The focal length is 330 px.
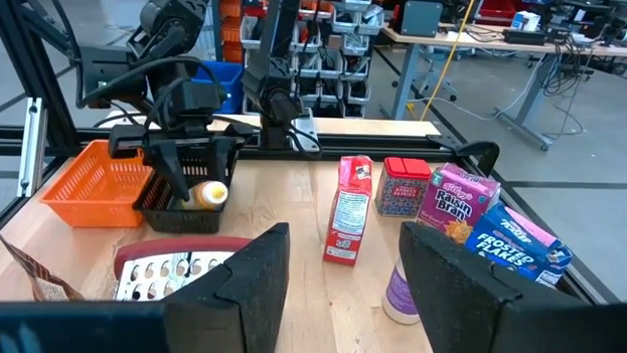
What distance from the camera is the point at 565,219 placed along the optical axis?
193.9 cm

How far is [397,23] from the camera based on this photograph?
6.859 ft

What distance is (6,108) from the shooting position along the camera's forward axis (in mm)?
2436

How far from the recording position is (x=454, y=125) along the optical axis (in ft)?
9.541

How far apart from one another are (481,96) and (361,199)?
3.801 metres

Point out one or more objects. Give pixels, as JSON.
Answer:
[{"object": "black slotted basket", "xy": [175, 202]}]

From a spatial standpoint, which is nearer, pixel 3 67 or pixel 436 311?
pixel 436 311

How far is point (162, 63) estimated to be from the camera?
397mm

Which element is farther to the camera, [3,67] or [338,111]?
[3,67]

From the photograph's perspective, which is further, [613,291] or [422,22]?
[422,22]

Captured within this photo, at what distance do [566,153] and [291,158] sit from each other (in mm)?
2902

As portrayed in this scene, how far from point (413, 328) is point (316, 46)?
2.004 metres

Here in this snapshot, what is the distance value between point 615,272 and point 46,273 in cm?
224.1

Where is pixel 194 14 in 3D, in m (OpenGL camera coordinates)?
(-0.150, 0.204, -0.407)

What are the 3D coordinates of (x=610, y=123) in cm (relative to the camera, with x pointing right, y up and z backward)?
(298.3, 53.5, -323.9)

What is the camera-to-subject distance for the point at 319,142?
2.186 ft

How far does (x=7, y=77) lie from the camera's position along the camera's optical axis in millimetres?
2770

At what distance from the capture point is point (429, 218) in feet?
1.429
